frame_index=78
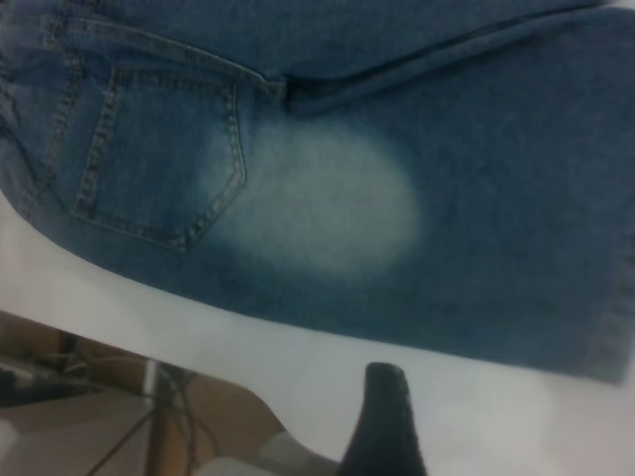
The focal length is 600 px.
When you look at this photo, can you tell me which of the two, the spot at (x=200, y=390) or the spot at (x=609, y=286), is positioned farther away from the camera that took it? The spot at (x=200, y=390)
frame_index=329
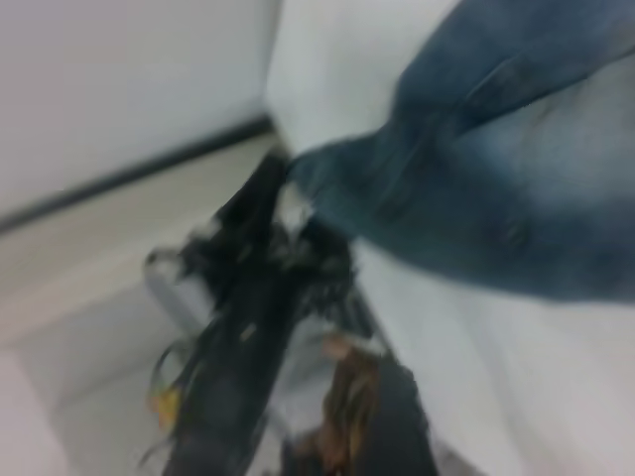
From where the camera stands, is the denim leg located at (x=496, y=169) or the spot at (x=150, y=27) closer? The denim leg located at (x=496, y=169)
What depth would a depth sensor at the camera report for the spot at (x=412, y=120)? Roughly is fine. 14 inches
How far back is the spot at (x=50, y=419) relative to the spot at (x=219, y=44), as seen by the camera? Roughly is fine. 104 inches
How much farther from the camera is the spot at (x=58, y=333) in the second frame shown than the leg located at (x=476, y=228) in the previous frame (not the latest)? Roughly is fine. 116 inches
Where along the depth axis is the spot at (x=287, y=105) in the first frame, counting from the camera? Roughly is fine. 15 inches
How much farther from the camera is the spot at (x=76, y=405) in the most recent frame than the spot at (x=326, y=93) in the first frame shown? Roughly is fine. 116 inches
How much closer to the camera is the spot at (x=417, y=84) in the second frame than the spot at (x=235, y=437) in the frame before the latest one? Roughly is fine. 36 inches
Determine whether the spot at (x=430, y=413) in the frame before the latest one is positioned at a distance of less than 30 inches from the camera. Yes
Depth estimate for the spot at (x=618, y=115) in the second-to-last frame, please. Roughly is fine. 12 inches
